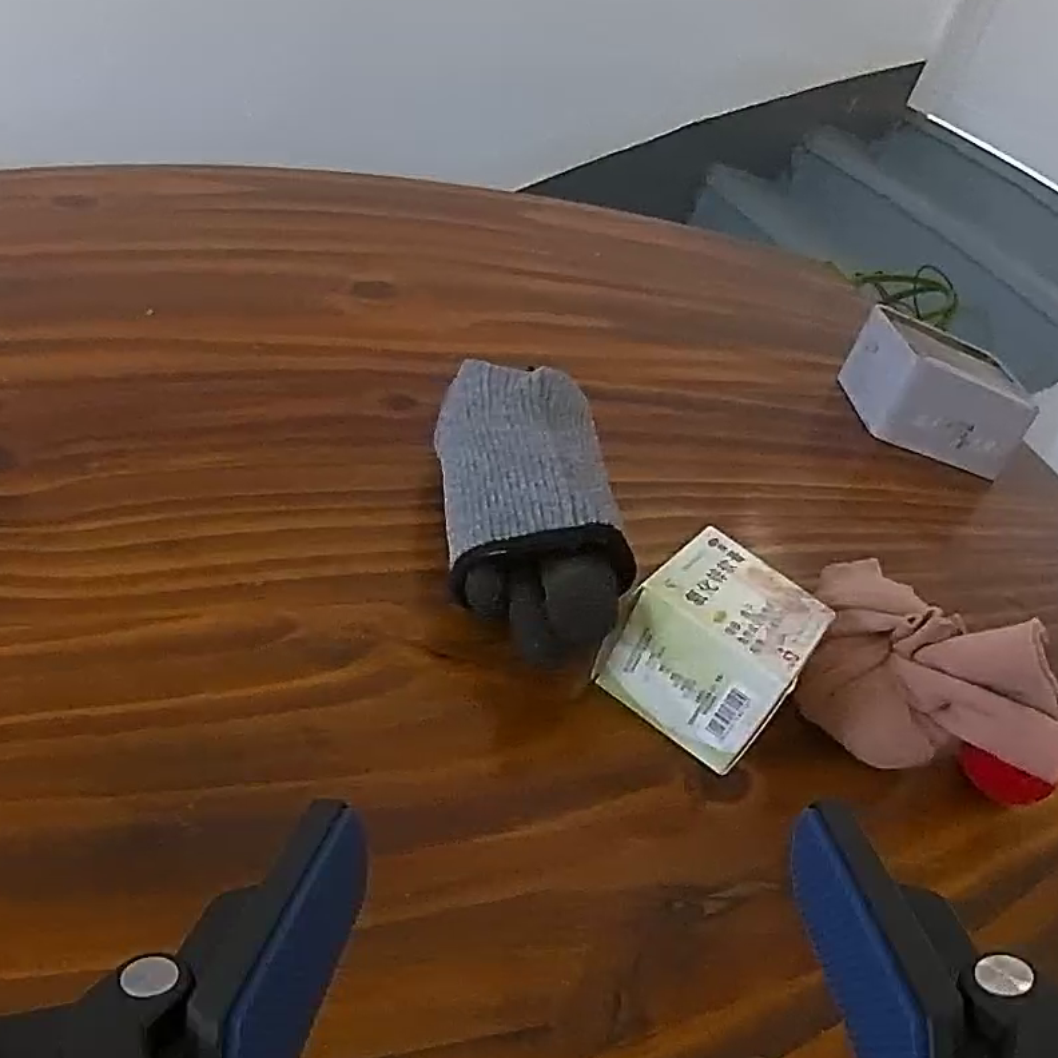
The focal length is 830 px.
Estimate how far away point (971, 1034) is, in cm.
6.7
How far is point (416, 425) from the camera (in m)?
0.321
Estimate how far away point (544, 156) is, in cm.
161.7
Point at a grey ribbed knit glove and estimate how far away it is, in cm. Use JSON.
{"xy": [539, 555], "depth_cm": 23.8}
